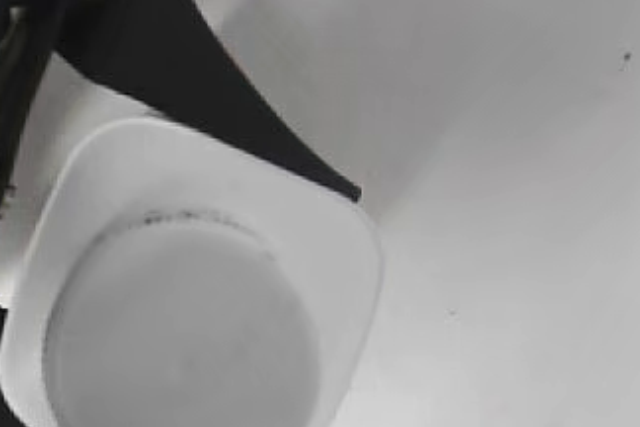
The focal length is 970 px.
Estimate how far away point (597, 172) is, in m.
0.244
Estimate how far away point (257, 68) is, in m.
0.245
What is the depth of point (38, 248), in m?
0.166
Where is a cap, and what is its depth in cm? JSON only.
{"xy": [180, 356], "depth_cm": 14.1}
